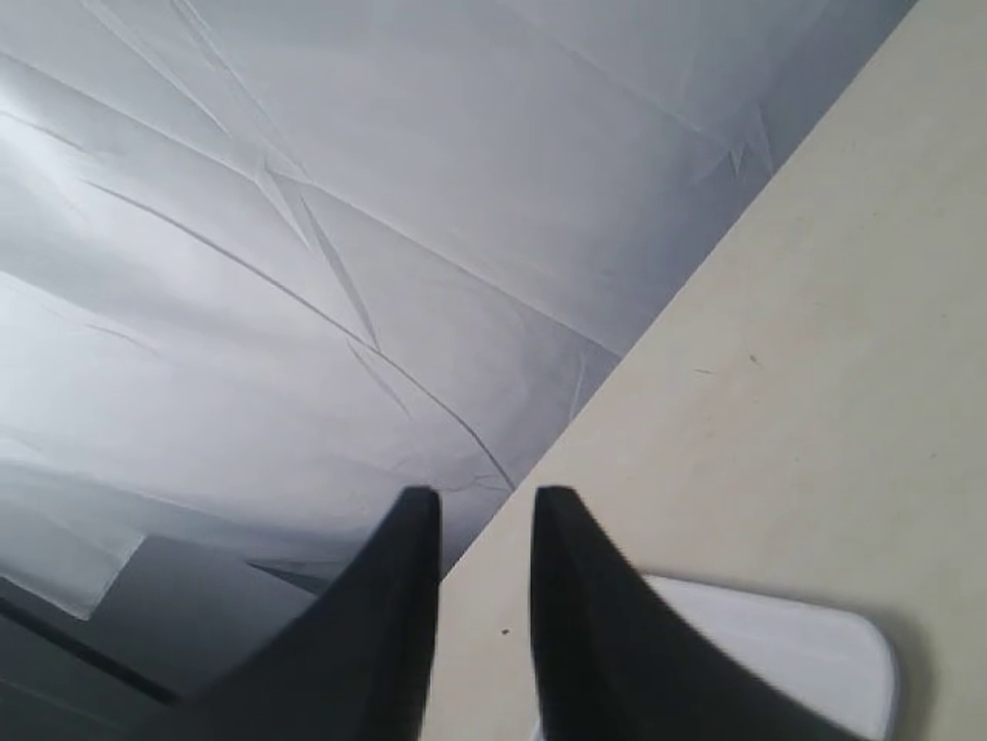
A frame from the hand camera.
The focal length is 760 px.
Tell me whether the tray at (825,656) is left or right of the end effector. Format: JSON
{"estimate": "right"}
Report the distance the tray at (825,656) lies ahead of the fingertips along the gripper's heading. In cm, please. Format: JSON
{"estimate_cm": 16.1}
